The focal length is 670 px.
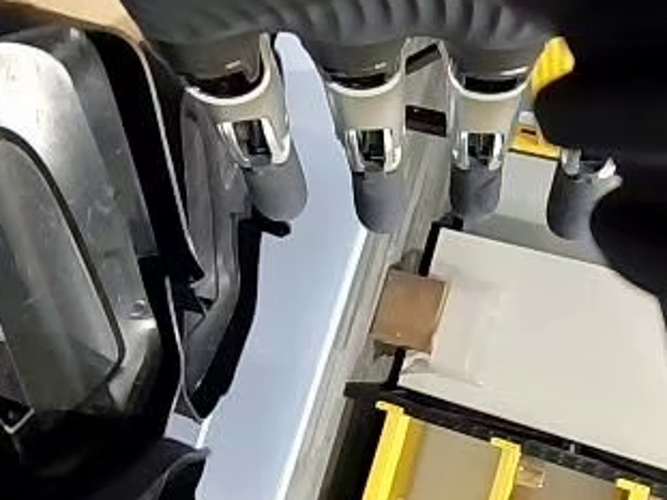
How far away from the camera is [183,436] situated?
1.696 ft

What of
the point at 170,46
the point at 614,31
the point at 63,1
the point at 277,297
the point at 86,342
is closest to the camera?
the point at 614,31

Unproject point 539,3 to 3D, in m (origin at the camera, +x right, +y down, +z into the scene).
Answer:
(0.019, -0.022, 0.064)

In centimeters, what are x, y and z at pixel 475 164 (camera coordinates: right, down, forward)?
(3.5, -2.1, 16.8)

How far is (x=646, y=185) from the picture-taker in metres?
0.062

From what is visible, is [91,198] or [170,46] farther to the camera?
[91,198]

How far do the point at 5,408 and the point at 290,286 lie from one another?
247 millimetres

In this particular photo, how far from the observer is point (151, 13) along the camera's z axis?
103 mm

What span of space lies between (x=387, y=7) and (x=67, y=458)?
36.8 cm

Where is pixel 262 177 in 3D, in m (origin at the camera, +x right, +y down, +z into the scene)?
(-0.017, -0.017, 0.172)

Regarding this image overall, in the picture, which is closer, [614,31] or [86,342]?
[614,31]

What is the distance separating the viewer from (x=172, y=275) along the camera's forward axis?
394 millimetres

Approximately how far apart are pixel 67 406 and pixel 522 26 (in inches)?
13.76

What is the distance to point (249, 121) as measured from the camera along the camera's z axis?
150 millimetres

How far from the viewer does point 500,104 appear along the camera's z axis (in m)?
0.150

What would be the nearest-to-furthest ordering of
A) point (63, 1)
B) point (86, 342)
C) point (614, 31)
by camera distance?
point (614, 31) → point (63, 1) → point (86, 342)

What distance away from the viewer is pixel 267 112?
148mm

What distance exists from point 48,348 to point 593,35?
1.143 ft

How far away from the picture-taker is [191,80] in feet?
0.440

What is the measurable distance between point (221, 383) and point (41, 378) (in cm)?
17.0

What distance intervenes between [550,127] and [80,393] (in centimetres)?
36.3

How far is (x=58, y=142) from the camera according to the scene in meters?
0.342
